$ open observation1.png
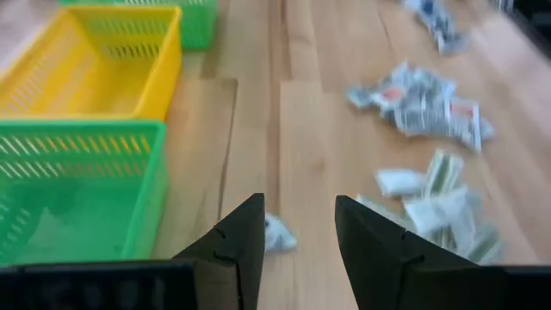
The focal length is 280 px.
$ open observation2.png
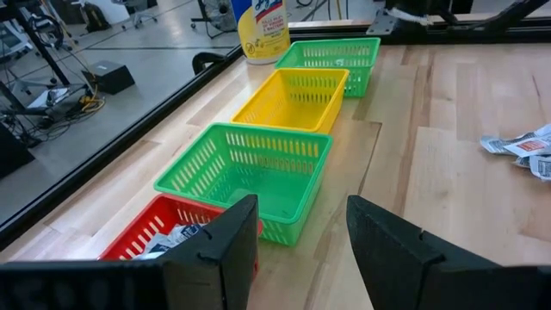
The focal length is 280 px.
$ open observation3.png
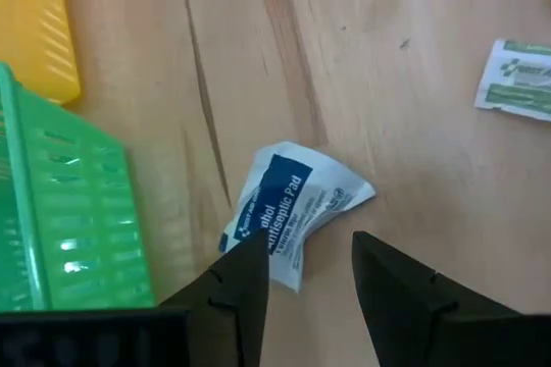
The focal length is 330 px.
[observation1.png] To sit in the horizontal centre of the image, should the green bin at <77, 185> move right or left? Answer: right
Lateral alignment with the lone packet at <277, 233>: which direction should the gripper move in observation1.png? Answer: left
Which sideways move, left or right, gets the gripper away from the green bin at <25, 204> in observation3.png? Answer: right
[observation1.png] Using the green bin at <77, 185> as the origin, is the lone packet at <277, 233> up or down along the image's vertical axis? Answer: down
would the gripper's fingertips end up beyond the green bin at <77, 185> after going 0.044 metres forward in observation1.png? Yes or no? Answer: no
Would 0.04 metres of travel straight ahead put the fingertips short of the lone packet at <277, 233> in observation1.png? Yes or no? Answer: yes
